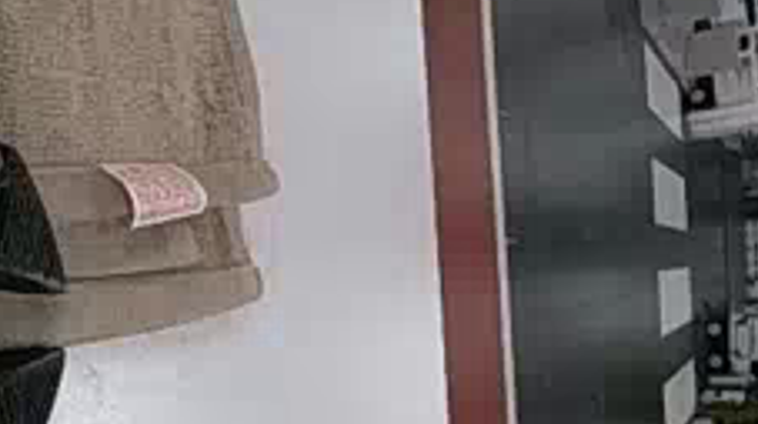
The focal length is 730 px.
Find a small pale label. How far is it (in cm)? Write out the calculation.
Position in the image: (165, 195)
Edge pixels: (155, 165), (155, 225)
Apparent size = 225 − 165 = 60 px
Real size ≈ 1.9 cm
Distance = focal length × real size ÷ apparent size = 730 × 1.9 ÷ 60 = 23.1 cm
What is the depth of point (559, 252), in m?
3.70
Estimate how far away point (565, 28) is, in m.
3.94
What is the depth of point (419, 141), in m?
0.43
